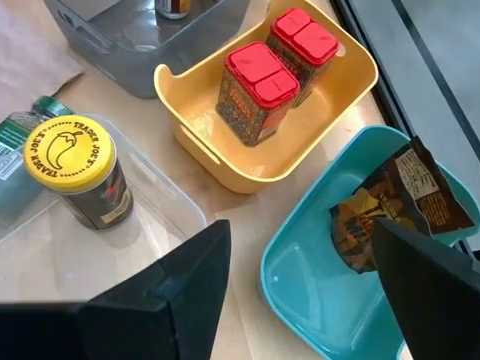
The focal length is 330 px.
Prompt: What depth direction, closer to the camera or farther from it, takes the yellow-capped spice jar to the teal tray located at (x=328, y=301)?
Response: farther

Prompt: Okay, so there's the yellow tray located at (x=311, y=123). Is the taco seasoning packet farther from the camera than that, or closer?
Response: closer

Prompt: With an aperture of 0.02 meters, is the gripper too narrow for the yellow-capped spice jar?
Response: yes

Prompt: In the photo, is the yellow tray located at (x=311, y=123) further right or further left than the yellow-capped spice jar?
Response: right

Prompt: which direction does the teal tray located at (x=328, y=301) have to move sideways to be centered in the pic?
Response: left

Prompt: Which way must the taco seasoning packet move to reach the teal tray located at (x=328, y=301), left or right?
Response: left

